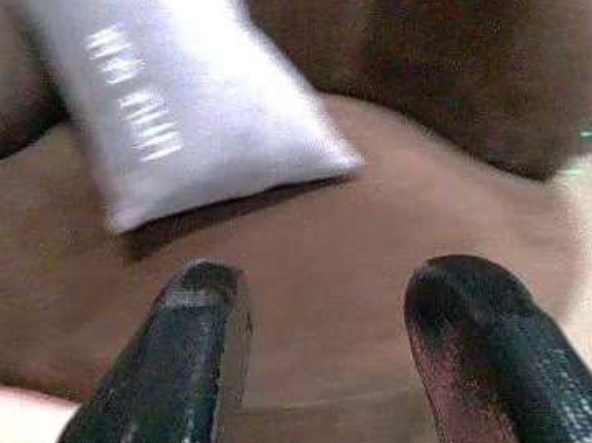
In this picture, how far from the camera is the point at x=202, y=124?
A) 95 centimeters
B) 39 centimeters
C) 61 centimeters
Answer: C
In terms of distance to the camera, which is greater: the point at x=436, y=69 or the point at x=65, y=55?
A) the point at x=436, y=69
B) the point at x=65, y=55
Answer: A
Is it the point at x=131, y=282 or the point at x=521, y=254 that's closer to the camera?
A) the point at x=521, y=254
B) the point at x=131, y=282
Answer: B
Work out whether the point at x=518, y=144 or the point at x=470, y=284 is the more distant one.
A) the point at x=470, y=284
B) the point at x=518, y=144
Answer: B
